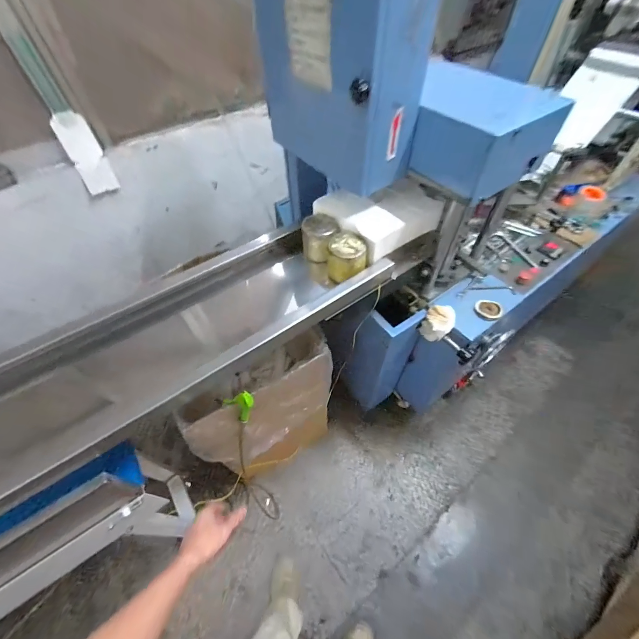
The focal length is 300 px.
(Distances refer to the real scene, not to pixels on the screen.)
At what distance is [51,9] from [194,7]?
0.480m

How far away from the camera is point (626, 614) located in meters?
1.070

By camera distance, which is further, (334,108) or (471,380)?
(471,380)

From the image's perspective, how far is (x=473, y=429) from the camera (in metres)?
1.466

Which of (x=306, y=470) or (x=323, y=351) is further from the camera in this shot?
(x=306, y=470)

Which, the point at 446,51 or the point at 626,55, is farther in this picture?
the point at 446,51

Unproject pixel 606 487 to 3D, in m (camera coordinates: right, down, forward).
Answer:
(1.306, 0.762, 1.378)

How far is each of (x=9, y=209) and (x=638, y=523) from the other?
2823 mm

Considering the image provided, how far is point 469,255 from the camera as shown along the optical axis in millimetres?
1051

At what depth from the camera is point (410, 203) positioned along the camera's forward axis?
2.828 feet

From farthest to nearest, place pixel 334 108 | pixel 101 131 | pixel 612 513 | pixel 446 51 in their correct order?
pixel 446 51
pixel 612 513
pixel 101 131
pixel 334 108

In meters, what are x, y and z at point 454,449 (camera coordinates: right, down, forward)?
(0.645, 0.622, 1.444)

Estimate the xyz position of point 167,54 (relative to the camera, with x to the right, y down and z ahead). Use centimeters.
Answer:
(-60.0, -104.5, 119.2)

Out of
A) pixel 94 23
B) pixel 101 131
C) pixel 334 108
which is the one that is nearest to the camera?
pixel 334 108

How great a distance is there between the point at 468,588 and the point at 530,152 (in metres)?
1.560

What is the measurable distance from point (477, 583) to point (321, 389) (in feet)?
3.516

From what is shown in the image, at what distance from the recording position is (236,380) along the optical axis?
4.289 ft

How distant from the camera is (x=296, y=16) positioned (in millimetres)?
618

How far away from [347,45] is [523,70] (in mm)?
1395

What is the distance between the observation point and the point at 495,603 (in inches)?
46.67

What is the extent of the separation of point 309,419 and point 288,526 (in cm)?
44.4

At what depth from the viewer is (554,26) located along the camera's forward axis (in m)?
1.253

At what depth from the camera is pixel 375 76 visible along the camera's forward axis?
555 mm
